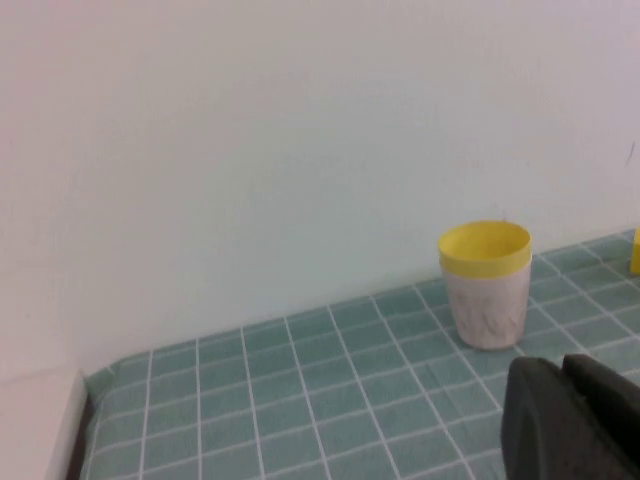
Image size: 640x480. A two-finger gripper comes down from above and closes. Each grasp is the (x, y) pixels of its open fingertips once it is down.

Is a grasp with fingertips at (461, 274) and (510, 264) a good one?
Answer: No

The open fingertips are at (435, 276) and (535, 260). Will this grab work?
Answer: Yes

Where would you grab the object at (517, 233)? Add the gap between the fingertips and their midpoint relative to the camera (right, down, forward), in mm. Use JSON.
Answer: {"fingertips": [[435, 270], [538, 265]], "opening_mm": 90, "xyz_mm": [149, 20, 554]}

